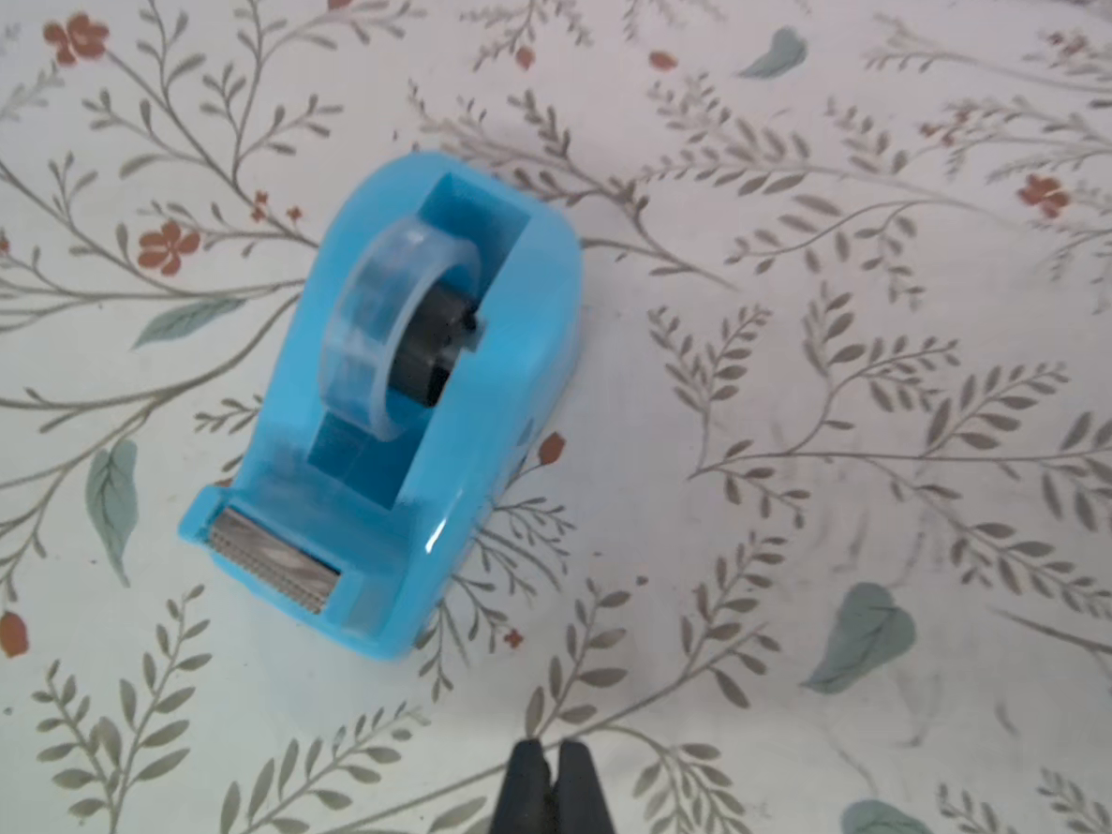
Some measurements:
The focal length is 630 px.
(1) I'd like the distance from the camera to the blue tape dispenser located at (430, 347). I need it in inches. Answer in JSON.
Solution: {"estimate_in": 4.9}
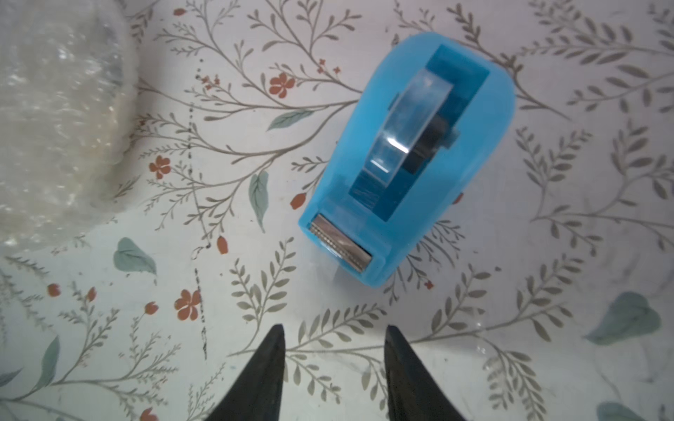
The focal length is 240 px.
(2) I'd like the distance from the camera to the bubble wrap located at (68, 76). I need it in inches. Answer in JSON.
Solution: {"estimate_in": 4.6}
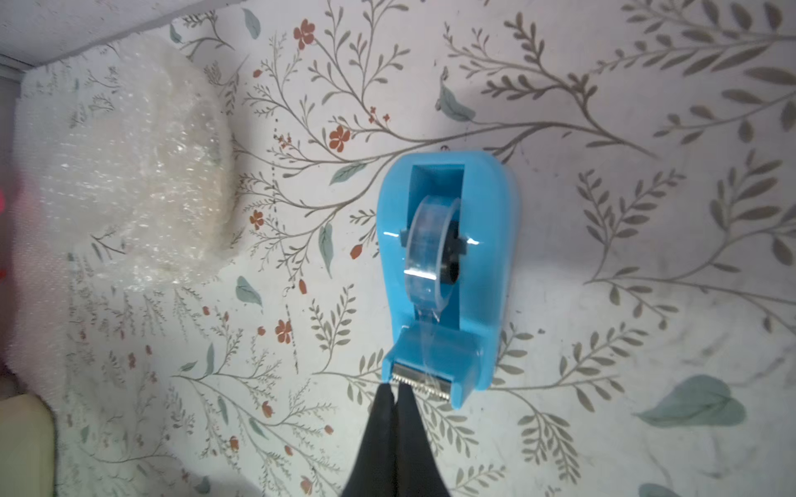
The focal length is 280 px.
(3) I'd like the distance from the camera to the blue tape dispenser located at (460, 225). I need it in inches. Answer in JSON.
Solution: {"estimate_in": 4.1}
